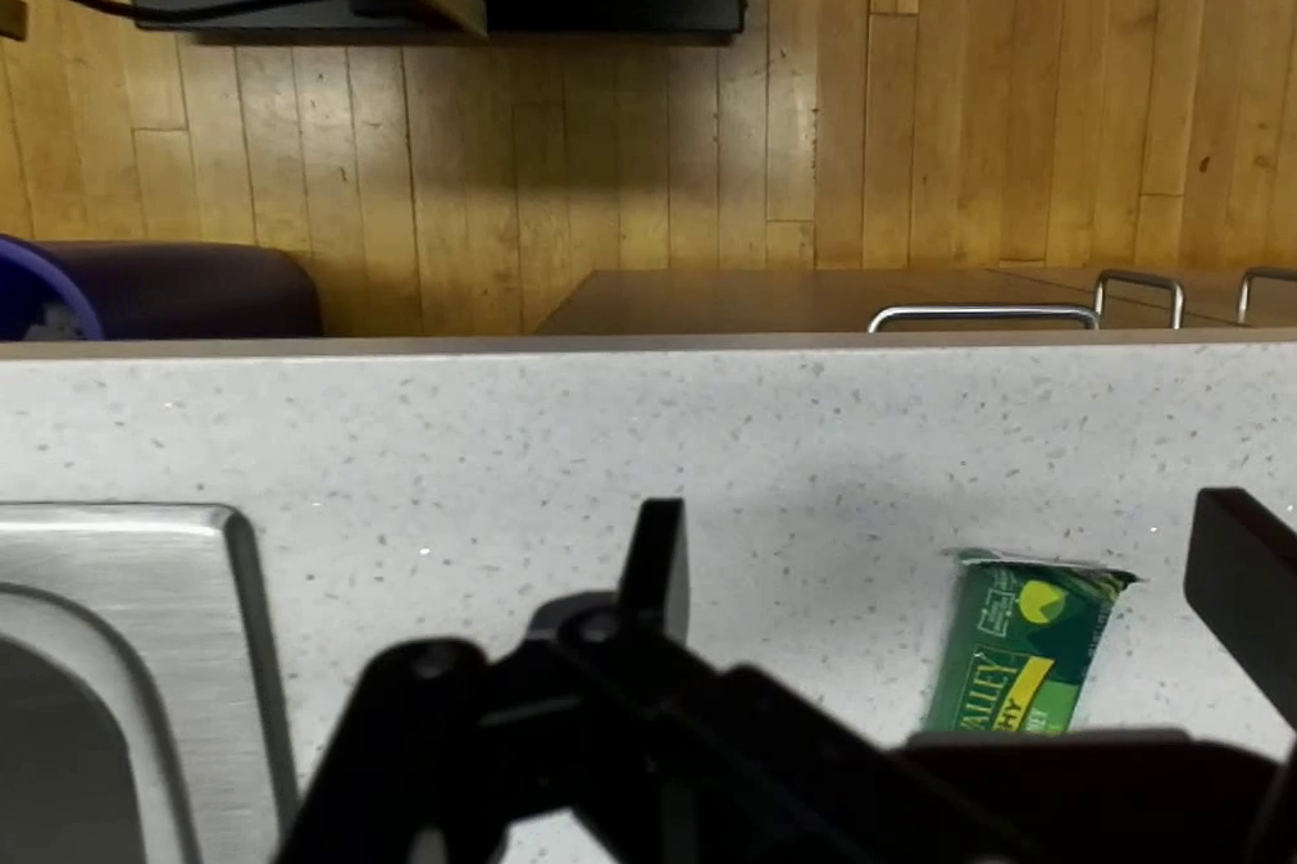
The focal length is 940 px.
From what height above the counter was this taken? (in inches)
10.9 in.
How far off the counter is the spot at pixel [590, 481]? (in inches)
0.0 in.
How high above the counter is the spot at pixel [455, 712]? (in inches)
7.3 in.
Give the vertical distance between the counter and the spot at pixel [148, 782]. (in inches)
0.0 in.
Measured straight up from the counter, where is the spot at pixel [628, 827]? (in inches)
7.1 in.
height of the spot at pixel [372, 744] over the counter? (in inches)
7.4 in.
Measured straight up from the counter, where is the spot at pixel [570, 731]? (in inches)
7.0 in.
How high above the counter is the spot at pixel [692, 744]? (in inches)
7.7 in.
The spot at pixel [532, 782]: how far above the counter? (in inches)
7.0 in.
